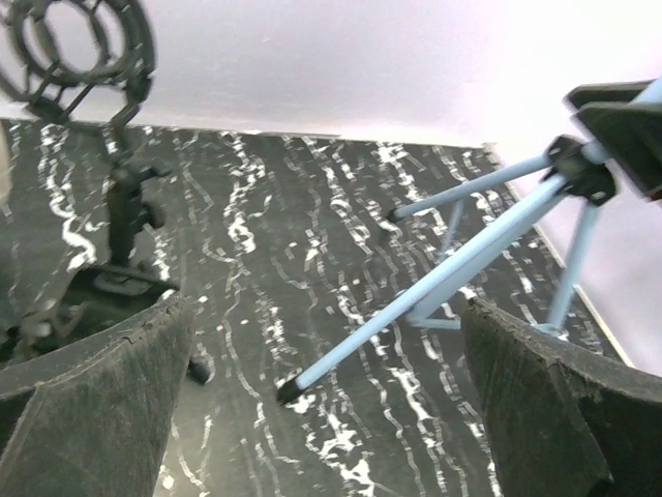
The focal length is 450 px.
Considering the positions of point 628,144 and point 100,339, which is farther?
point 628,144

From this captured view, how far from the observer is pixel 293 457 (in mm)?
407

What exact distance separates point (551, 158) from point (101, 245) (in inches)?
16.80

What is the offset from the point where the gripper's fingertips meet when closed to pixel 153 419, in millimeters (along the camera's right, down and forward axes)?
(-45, 26, -32)

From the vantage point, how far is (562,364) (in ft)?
0.287

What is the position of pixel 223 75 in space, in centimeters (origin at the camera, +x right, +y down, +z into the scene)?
(-13.9, -22.5, 58.1)

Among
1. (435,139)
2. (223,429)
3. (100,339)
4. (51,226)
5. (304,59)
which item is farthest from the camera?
(435,139)

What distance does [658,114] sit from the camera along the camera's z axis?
0.267m

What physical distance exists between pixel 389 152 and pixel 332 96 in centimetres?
13.9

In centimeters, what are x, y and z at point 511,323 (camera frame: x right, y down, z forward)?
(4.6, 1.9, 11.4)

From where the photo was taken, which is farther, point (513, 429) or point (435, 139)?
point (435, 139)

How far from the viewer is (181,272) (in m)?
0.472

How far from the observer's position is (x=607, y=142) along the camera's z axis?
296 millimetres

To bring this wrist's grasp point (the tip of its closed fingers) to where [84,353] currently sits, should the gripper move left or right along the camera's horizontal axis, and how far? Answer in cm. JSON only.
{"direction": "left", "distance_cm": 5.0}

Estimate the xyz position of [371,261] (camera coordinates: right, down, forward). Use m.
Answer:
(0.054, 0.017, 0.588)

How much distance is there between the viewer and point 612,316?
72.5cm

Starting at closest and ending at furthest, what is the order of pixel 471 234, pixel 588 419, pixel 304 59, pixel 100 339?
pixel 588 419, pixel 100 339, pixel 304 59, pixel 471 234

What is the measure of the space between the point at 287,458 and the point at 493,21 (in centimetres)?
66.0

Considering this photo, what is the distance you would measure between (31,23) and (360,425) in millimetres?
412

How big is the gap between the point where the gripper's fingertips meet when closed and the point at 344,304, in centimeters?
38.4

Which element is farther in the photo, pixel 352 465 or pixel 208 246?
pixel 208 246

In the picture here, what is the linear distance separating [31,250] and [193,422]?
0.745ft

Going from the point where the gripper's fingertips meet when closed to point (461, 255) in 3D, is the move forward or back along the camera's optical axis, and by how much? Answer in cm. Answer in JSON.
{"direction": "forward", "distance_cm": 20.9}

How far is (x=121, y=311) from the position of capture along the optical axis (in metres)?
0.211

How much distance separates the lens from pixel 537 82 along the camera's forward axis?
81.3 cm

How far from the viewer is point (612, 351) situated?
677 millimetres

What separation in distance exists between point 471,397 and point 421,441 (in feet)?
0.312
